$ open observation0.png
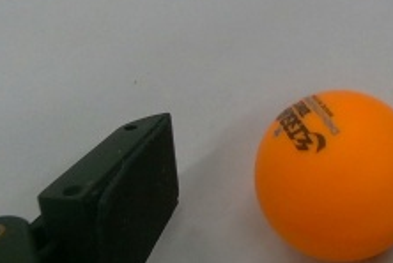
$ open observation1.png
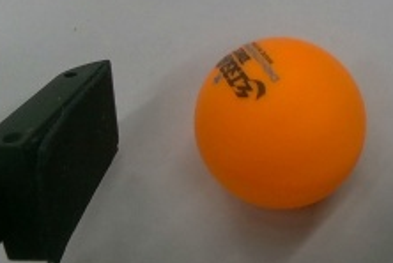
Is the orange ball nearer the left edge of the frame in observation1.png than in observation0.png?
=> Yes
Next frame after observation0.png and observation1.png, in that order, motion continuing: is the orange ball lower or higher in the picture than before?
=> Higher
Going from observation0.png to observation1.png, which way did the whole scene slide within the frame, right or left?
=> Left
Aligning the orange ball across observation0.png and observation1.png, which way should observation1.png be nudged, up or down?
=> Down
